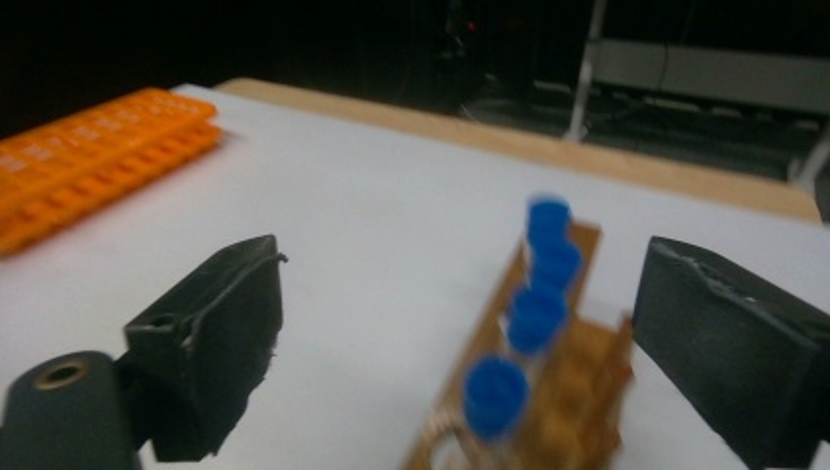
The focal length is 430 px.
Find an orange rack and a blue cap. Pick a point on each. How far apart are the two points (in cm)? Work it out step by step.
Orange rack: at (85, 159), depth ~ 38.4 cm
Blue cap: at (496, 388), depth ~ 10.6 cm
Offset in the image plane ~ 33.7 cm
Depth offset = 38.4 - 10.6 = 27.8 cm
Total distance = sqrt(offset in the image plane**2 + depth offset**2) = sqrt(33.7**2 + 27.8**2) = 43.7 cm
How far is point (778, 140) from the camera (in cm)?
164.8
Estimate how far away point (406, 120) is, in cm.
56.5
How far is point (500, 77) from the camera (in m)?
2.024
